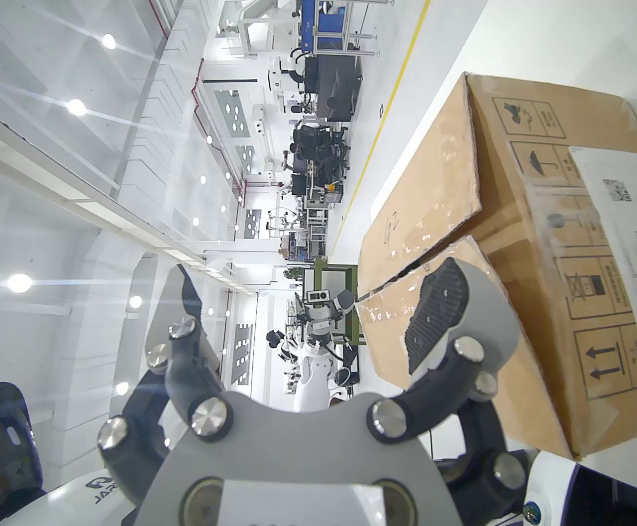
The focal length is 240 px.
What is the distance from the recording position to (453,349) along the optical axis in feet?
0.222

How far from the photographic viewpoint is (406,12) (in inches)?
74.24

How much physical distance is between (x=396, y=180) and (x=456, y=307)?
0.702 meters

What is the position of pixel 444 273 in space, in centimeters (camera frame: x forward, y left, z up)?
(9.1, -5.2, -0.7)

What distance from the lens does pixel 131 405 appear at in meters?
0.069

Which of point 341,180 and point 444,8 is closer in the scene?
point 444,8

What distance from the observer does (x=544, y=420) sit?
0.375 ft

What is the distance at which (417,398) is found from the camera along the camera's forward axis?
0.202ft

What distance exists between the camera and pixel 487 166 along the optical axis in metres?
0.152

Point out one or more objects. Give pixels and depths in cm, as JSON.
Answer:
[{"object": "box", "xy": [522, 249], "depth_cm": 13.2}]

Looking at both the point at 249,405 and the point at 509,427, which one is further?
the point at 509,427

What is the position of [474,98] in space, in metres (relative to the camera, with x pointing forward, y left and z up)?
(0.156, -0.114, 0.111)

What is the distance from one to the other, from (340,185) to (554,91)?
15.990 ft

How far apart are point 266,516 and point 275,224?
7015 millimetres

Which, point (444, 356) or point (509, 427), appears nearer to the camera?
point (444, 356)

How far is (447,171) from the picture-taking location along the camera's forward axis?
18.0 centimetres

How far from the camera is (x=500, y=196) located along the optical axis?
0.144m

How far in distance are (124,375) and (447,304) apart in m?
7.127
